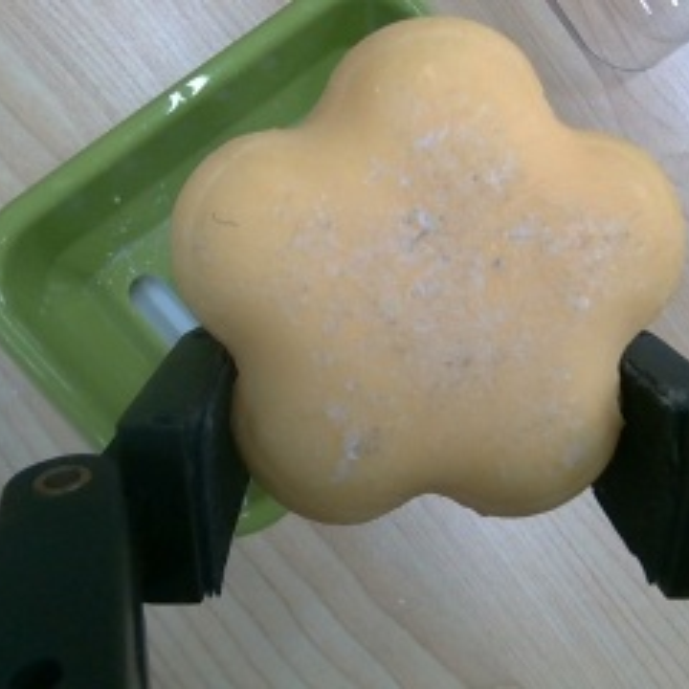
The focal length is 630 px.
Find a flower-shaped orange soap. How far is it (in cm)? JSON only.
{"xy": [432, 265], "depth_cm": 7.1}
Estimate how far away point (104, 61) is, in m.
0.169
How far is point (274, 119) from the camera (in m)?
0.162
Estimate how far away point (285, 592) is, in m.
0.175
